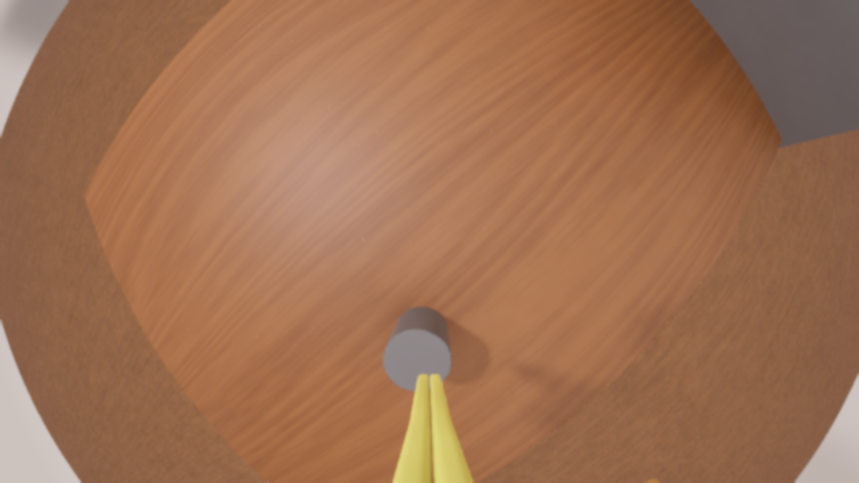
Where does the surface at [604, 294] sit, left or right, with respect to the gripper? right
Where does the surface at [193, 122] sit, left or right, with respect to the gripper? left
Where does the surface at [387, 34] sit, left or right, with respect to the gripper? left
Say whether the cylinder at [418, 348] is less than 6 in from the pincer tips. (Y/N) Y
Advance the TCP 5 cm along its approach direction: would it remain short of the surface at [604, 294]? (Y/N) Y
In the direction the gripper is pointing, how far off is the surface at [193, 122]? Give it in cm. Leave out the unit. 13.8
